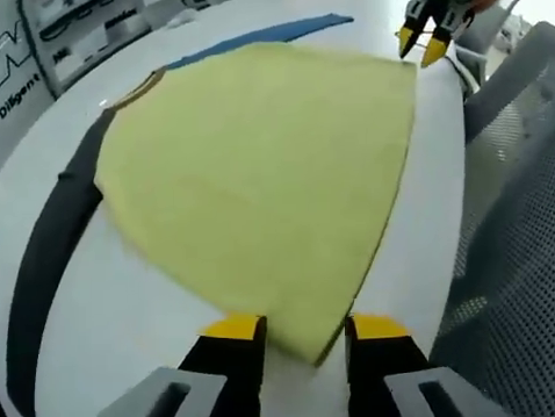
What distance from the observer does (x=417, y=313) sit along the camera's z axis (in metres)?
0.12

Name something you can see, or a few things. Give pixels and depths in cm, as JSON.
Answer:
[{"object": "white table", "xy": [148, 310], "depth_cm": 13.8}, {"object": "yellow garment", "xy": [264, 171], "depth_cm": 18.9}]

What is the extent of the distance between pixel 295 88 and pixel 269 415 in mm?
293

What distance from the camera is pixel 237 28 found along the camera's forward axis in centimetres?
48.7

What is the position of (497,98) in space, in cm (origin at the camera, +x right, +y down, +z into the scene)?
(23.4, -12.1, 16.6)

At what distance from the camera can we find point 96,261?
0.541 ft

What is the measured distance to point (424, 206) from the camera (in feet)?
0.50

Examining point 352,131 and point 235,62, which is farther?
point 235,62

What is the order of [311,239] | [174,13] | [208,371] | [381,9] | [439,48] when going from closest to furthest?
[208,371], [311,239], [439,48], [381,9], [174,13]

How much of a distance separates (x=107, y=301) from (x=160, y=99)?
0.883 ft

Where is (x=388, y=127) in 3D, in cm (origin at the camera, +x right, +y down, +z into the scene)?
(10.1, -7.6, 20.3)

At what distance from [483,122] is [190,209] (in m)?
0.30

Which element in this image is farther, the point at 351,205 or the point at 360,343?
the point at 351,205

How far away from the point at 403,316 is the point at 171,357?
139 millimetres

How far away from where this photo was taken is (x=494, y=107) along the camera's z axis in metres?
0.17

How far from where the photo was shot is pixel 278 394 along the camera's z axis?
0.10 meters

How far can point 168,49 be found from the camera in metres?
0.49

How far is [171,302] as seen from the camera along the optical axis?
14.0cm
